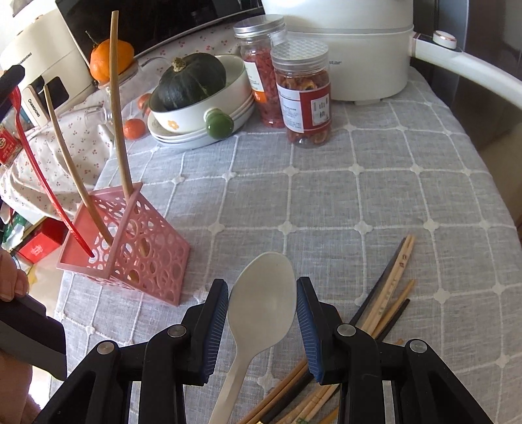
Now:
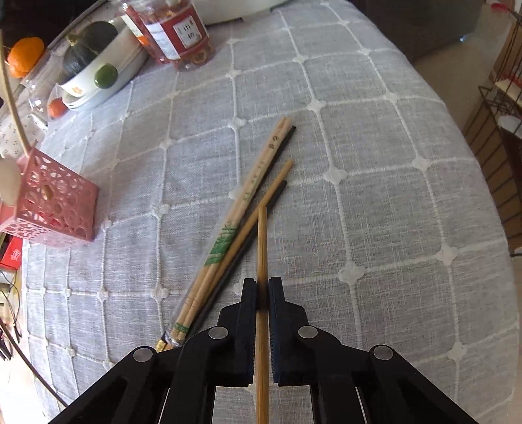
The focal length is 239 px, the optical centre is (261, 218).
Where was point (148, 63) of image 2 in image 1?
[253, 120]
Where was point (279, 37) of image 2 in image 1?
[395, 136]
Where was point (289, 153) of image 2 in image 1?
[409, 269]
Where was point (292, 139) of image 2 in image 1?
[412, 256]
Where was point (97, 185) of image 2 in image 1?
[190, 244]
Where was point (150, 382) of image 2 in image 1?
on the gripper
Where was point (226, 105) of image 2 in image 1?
[351, 204]
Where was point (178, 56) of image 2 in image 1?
[302, 130]
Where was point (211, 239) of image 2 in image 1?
hidden
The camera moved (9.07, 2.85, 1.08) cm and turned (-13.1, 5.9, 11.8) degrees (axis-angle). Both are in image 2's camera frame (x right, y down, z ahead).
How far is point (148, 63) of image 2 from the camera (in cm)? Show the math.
In image 1: (253, 120)
Lens distortion: too large to triangulate
Depth by eye: about 26.8 cm
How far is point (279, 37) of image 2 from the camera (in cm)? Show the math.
In image 1: (395, 136)
Lens distortion: too large to triangulate
Depth by eye: about 22.5 cm
